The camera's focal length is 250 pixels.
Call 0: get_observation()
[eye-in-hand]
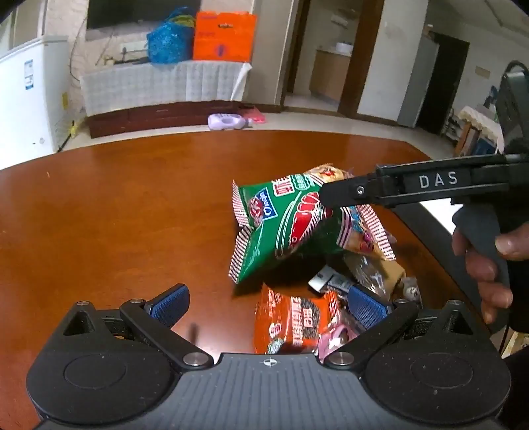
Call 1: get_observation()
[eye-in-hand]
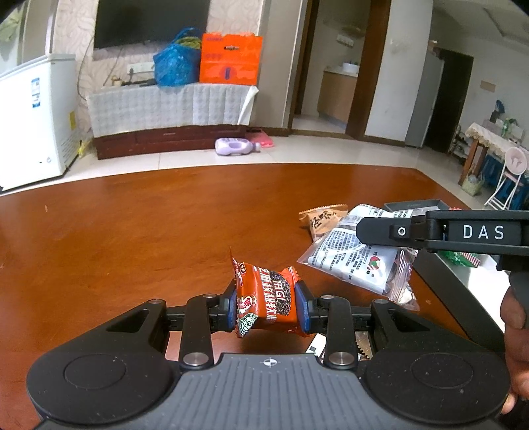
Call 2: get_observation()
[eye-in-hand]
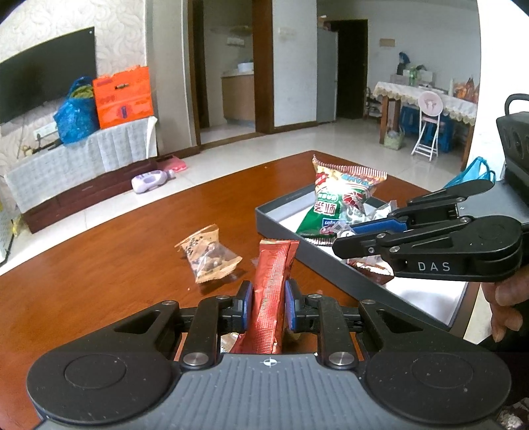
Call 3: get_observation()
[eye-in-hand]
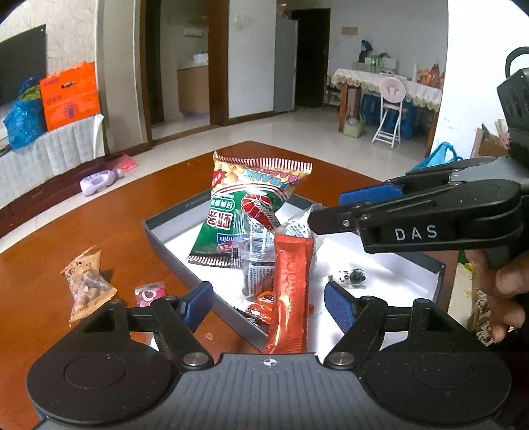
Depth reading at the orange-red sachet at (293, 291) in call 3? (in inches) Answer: approx. 6.5 inches
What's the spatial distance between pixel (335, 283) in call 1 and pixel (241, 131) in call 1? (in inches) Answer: approx. 66.9 inches
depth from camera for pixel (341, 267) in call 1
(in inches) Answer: approx. 7.0 inches
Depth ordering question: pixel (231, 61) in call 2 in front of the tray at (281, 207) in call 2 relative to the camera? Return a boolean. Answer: false
